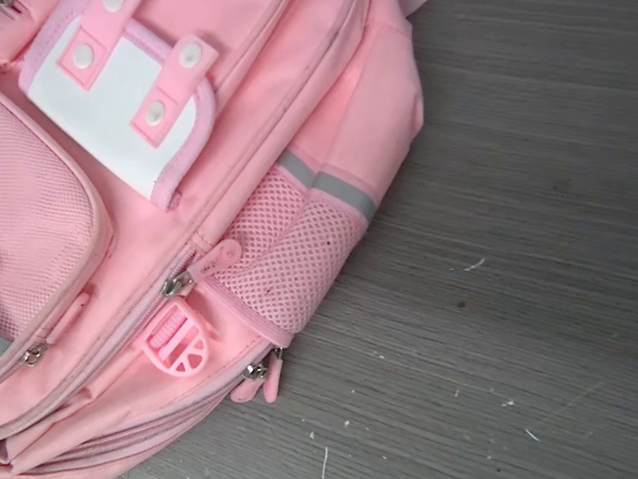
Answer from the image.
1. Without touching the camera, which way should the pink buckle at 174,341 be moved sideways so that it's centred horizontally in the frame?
right
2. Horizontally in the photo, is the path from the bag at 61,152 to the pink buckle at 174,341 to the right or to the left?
right
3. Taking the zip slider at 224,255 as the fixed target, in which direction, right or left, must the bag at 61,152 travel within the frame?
right
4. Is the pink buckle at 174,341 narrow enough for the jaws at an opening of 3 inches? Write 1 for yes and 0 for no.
1
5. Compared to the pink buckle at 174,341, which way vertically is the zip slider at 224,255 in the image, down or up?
up
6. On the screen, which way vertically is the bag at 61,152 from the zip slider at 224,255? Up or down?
up
